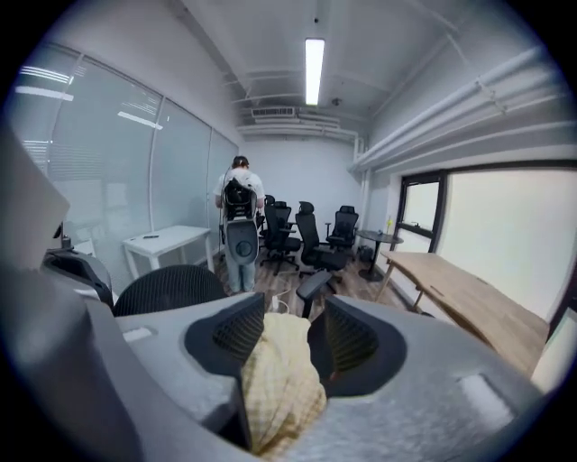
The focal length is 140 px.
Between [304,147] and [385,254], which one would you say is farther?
[304,147]

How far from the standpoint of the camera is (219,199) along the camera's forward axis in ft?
4.654

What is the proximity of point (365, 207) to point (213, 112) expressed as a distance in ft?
12.716

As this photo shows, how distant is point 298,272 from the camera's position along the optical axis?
2290mm

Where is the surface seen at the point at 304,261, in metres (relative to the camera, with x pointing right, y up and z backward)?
(0.186, -0.447, -1.816)

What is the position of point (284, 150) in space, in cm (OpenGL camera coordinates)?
(-15.8, 202.1, -326.7)

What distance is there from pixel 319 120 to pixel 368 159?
1502 millimetres

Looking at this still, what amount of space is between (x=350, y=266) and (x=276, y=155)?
3202 mm

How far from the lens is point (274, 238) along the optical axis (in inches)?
88.68

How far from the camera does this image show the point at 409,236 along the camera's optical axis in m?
2.015

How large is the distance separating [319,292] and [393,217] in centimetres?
204.7

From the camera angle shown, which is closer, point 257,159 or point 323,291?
point 323,291

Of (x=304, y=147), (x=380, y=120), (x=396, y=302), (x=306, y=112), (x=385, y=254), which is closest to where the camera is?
(x=385, y=254)

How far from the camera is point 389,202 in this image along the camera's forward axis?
7.547ft

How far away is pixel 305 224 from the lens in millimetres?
1868

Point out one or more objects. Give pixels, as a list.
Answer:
- round backrest (167, 290)
- garment (280, 380)

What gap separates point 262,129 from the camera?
2.864m

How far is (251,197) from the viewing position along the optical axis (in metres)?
1.411
